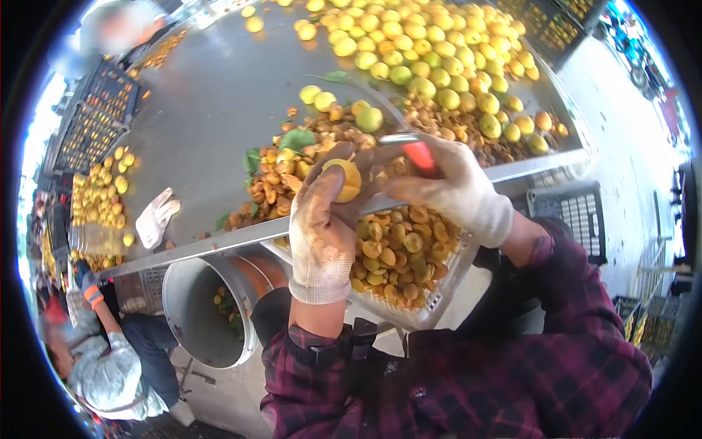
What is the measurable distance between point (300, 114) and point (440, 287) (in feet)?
1.780

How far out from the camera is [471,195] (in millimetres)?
188

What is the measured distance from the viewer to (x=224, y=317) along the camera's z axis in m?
0.614

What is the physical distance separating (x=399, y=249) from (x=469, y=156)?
389mm

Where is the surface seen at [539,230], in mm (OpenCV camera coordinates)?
(216, 17, 203)

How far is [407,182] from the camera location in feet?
0.642

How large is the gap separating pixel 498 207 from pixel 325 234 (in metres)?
0.171

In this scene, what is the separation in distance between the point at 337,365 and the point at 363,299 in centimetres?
26.8

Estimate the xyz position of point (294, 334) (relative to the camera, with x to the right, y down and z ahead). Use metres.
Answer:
(-0.069, 0.128, 0.212)

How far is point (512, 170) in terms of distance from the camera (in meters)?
0.327

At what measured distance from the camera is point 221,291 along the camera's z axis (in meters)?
0.658

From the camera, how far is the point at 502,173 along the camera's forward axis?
329 millimetres

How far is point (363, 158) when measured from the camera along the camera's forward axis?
260mm

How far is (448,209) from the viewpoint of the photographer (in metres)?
0.192

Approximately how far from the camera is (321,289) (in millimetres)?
206

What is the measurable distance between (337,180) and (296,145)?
196 millimetres

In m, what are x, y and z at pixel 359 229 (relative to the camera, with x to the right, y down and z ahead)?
(0.002, 0.033, 0.543)
